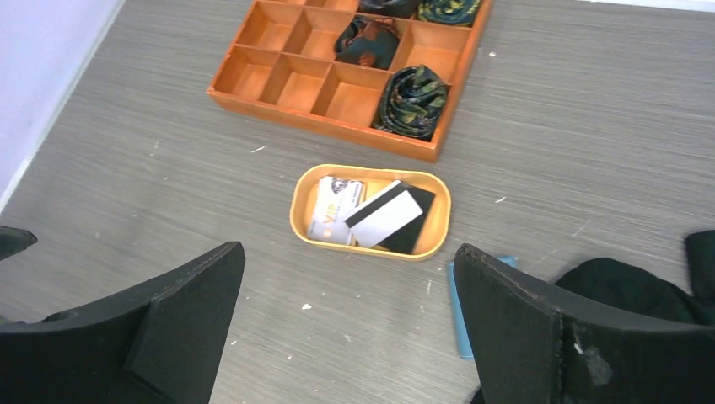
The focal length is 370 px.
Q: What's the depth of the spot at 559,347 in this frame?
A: The camera is 74mm from the spot at 559,347.
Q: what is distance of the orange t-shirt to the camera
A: I can't spot any orange t-shirt.
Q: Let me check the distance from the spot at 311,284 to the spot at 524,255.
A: Roughly 256mm.
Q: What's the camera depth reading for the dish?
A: Roughly 454mm from the viewpoint.
